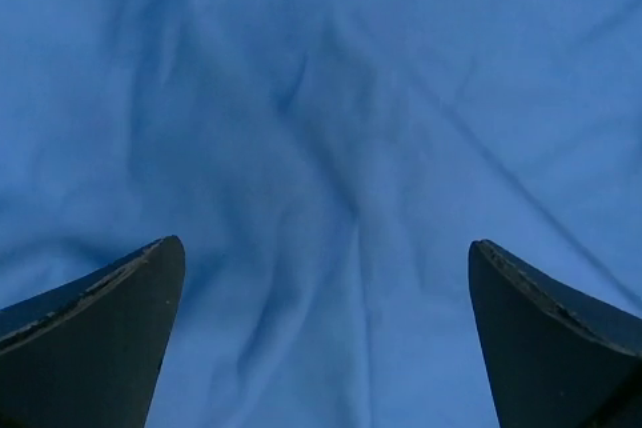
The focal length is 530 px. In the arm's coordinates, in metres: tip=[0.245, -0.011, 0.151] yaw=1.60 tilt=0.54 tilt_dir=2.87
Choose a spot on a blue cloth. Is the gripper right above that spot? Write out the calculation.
Blue cloth: pixel (337, 72)
Going straight down, the gripper lands at: (294, 128)
Offset right in the image ~ 0.022 m
Offset up in the image ~ 0.028 m
Image right, in the arm's axes = (cos(yaw), sin(yaw)) = (cos(1.60), sin(1.60)) = (-0.029, 1.000)
Image up, in the arm's axes = (-sin(yaw), cos(yaw)) = (-1.000, -0.029)
Move = offset right * image right + offset up * image up = 0.022 * (-0.029, 1.000) + 0.028 * (-1.000, -0.029) = (-0.029, 0.021) m
Goal = tip + move = (0.245, -0.011) + (-0.029, 0.021) = (0.216, 0.010) m
Length of the move = sqrt((-0.029)**2 + 0.021**2) = 0.036 m
Lined up (within 0.02 m)? 0.036 >= 0.02, so no
